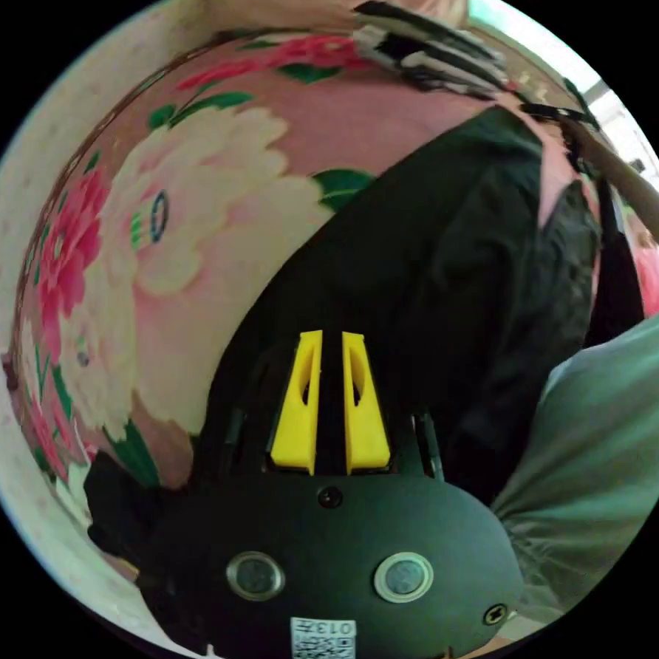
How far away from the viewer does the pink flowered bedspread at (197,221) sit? around 25.2 cm
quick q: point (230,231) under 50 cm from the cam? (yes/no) yes
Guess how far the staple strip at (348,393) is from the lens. This image doesn't seem to have a staple strip in it.
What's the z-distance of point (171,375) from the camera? around 24.7 cm
